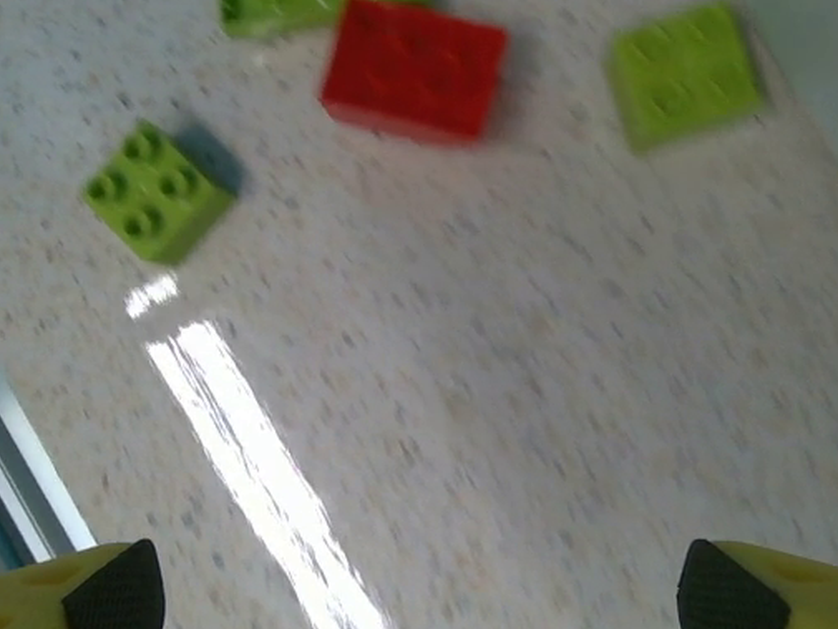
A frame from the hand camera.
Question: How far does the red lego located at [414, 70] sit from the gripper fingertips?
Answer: 139 mm.

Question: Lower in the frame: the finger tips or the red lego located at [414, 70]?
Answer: The finger tips.

